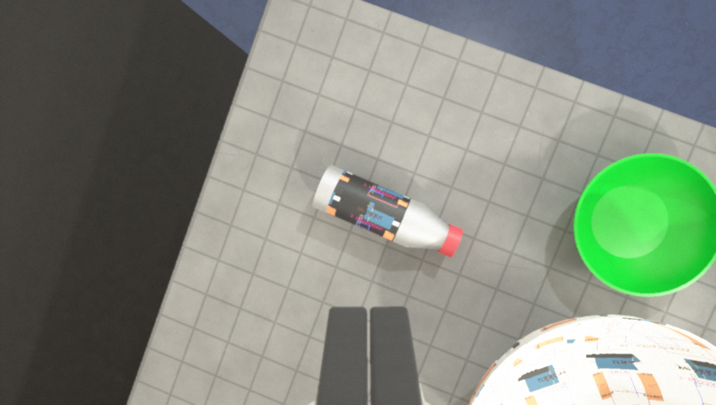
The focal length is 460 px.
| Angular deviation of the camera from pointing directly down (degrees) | 6 |
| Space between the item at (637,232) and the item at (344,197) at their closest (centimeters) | 10.0 |
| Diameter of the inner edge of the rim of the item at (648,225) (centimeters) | 12.5 |
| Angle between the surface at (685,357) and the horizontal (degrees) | 61 |
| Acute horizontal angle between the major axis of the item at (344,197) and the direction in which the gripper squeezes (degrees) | 24 |
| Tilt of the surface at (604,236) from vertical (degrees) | 90 |
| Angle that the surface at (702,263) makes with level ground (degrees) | 71 |
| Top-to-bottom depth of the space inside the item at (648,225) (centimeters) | 3.5 |
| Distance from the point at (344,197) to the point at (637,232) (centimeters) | 29.0 |
